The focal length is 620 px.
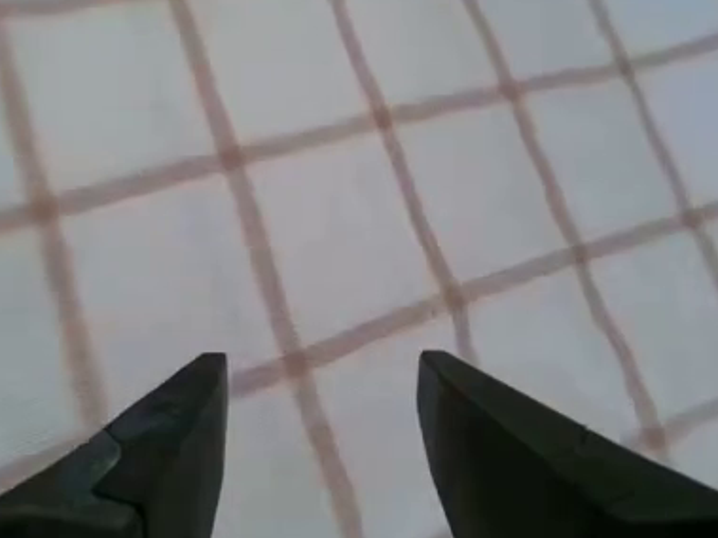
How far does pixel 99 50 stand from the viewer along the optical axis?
0.177 metres

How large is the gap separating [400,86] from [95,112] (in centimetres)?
10.2

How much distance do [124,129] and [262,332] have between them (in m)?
0.072

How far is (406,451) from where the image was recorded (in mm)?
180

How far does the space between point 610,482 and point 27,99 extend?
0.170 meters

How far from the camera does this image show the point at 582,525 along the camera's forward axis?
65mm

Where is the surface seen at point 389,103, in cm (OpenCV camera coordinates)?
(0.9, -5.6, 21.3)

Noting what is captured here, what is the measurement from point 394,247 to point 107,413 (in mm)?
99

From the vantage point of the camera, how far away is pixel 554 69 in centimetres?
24.6

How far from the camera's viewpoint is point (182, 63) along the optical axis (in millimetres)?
187

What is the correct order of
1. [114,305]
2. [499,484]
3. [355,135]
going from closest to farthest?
[499,484], [114,305], [355,135]

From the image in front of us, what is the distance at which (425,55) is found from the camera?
224 millimetres

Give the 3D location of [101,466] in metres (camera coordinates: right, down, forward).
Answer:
(-0.027, 0.021, 0.061)

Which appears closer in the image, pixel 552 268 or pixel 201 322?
pixel 201 322

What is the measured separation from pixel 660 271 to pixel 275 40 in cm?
15.8

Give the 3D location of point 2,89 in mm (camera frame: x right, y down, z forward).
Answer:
(-101, -51, 163)

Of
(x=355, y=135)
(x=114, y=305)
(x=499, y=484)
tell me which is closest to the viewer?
(x=499, y=484)

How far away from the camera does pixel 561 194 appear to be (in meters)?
0.230

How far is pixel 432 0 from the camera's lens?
0.233 m

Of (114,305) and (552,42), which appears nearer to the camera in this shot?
(114,305)

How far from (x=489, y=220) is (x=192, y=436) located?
0.160m

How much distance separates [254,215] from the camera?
182 millimetres
